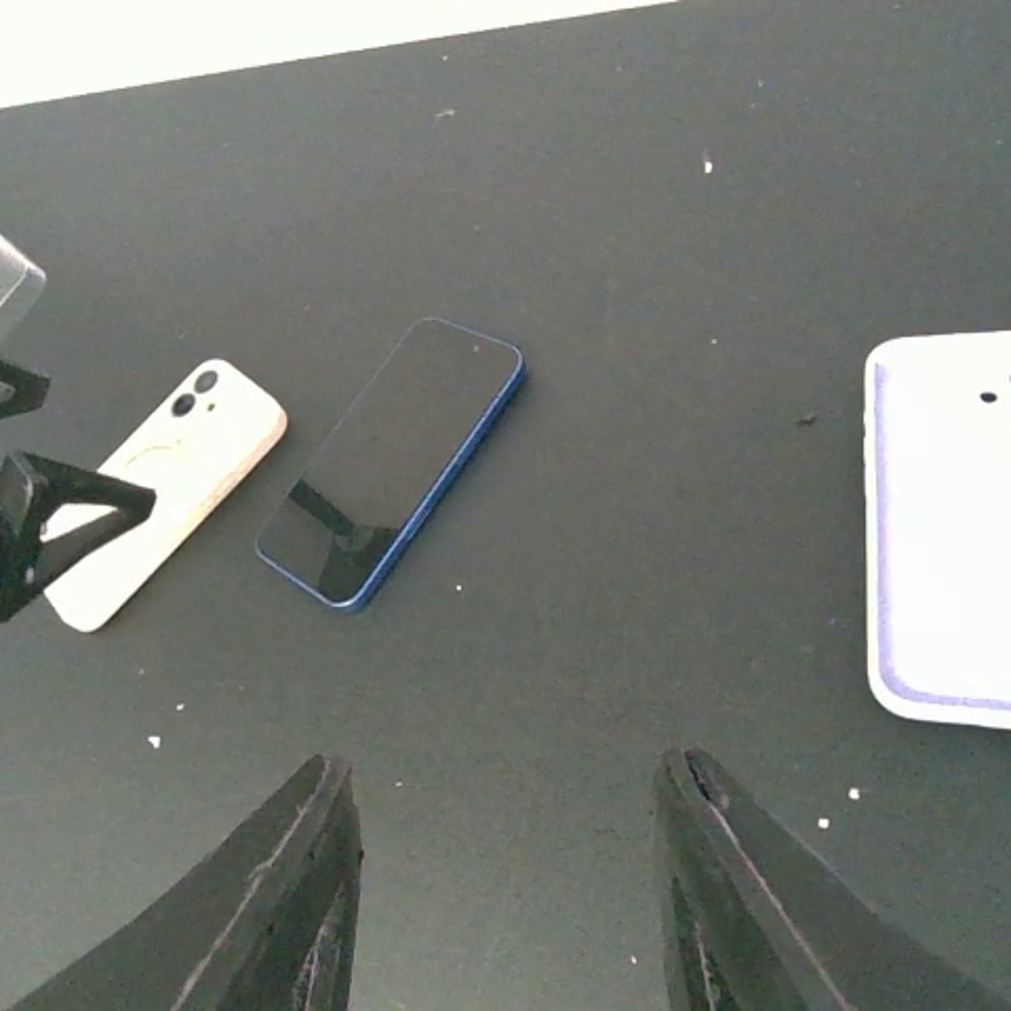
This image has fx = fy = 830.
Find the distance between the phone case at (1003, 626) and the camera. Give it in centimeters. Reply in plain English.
The phone case at (1003, 626) is at a depth of 27.2 cm.
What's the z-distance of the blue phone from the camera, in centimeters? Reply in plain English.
The range from the camera to the blue phone is 39.3 cm.
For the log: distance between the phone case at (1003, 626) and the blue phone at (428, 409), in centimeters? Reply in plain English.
The Euclidean distance from the phone case at (1003, 626) to the blue phone at (428, 409) measures 24.8 cm.
